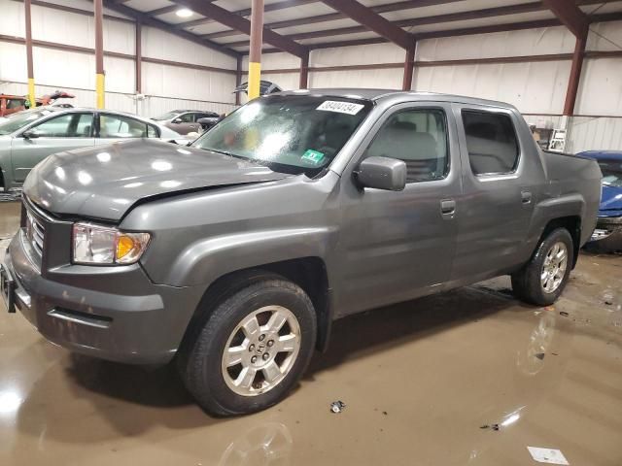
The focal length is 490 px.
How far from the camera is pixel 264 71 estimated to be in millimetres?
23828

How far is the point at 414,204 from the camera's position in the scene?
9.78 ft

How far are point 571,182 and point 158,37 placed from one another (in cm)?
2213

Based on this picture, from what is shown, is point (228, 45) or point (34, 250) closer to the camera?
point (34, 250)

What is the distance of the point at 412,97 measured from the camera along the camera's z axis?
10.3ft

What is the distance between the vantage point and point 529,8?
42.2ft

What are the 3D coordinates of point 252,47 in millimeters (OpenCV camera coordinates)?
(-827, -2618, 6949)

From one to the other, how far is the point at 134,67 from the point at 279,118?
21361mm

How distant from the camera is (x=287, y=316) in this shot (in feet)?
8.37

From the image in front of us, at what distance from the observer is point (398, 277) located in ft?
10.0

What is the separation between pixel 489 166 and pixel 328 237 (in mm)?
1625

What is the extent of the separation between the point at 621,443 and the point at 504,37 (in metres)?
14.5

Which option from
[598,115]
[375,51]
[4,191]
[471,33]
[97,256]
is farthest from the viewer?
[375,51]

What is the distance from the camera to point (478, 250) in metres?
3.52

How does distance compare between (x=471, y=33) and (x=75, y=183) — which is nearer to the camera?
(x=75, y=183)

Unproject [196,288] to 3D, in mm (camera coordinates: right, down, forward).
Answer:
(-497, 243, 2150)

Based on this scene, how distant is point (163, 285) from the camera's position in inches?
82.4

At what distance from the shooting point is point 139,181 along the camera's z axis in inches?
88.1

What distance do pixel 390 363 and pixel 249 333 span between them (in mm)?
1236

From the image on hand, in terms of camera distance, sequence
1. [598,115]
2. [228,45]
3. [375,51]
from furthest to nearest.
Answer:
[228,45]
[375,51]
[598,115]

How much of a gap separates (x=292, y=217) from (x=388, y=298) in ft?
3.21

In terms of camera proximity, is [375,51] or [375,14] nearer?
[375,14]

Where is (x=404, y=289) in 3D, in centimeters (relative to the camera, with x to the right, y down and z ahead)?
(60, 36, 314)
